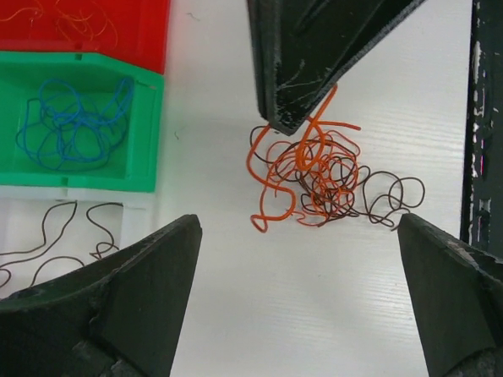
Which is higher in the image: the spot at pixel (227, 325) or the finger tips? the finger tips
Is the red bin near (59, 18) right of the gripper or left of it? left
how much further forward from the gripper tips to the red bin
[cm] 32.0
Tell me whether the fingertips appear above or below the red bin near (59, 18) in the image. below
